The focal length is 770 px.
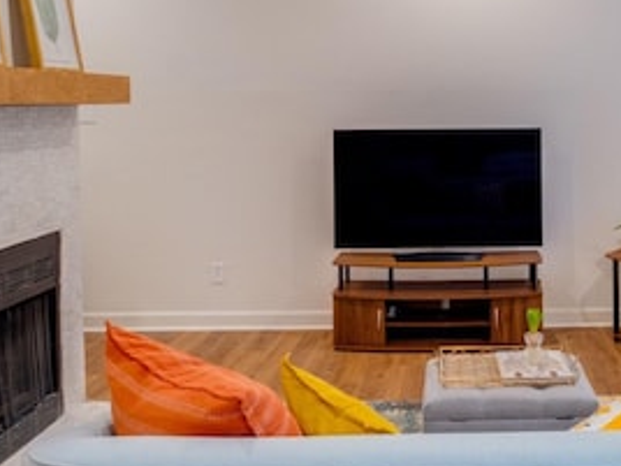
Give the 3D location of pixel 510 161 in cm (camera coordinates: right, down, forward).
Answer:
(119, -42, 443)

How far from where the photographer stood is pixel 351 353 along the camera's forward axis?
14.9ft

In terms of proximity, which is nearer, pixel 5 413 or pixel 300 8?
pixel 5 413

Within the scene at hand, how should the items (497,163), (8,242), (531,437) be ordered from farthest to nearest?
(497,163) > (8,242) > (531,437)

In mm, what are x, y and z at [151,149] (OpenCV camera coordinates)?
(-950, -538, 5070)

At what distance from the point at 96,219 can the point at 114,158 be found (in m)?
0.40

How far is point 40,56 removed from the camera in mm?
3370

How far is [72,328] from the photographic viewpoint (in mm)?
3828

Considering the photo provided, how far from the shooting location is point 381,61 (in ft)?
15.5

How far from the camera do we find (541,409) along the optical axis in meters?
2.64

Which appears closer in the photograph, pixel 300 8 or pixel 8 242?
pixel 8 242

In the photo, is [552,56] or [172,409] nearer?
[172,409]

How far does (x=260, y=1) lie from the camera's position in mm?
4803

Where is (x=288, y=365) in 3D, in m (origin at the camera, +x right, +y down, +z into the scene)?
(-0.04, 0.30, 1.85)

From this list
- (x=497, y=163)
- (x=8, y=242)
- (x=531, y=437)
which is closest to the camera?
(x=531, y=437)

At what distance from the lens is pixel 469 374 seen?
2.91m

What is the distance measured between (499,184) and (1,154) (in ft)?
8.46

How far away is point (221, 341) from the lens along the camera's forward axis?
490cm

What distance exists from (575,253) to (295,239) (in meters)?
1.77

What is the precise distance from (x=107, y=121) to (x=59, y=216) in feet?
5.17

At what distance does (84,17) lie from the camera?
5.04 meters

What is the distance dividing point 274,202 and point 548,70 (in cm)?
190

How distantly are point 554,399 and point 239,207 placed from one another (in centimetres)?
279
